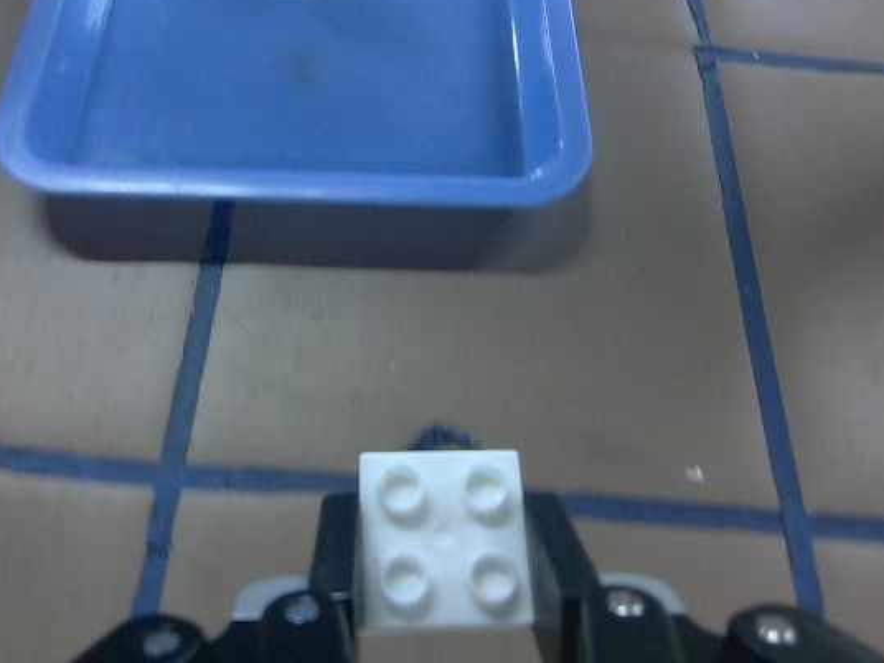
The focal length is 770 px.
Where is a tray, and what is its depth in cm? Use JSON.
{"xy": [408, 73], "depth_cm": 40.0}
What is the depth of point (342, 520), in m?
0.145
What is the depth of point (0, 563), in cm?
27.5
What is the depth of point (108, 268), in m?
0.335
